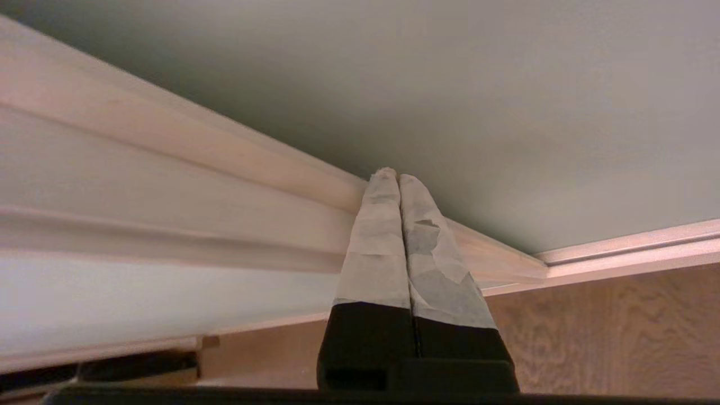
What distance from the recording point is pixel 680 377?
0.543 m

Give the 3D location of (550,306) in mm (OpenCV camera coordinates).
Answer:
(341, 186, 649)

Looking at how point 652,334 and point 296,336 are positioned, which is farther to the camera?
point 296,336

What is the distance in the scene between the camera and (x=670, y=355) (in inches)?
21.80

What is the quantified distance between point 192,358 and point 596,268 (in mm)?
1106

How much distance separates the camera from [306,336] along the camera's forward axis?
90.1cm

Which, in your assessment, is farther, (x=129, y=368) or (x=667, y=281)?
(x=129, y=368)

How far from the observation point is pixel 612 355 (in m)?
0.588

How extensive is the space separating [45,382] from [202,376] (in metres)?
0.360

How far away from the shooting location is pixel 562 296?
2.108ft

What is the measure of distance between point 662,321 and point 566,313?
13.5 cm

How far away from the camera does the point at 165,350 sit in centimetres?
106.6

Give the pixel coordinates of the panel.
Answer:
(505, 100)

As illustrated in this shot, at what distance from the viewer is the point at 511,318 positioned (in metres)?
0.677

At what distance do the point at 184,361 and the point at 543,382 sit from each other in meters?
0.995

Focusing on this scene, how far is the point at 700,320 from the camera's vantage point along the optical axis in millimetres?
546

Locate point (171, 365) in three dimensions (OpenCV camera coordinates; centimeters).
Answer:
(-57.3, 48.6, 107.3)
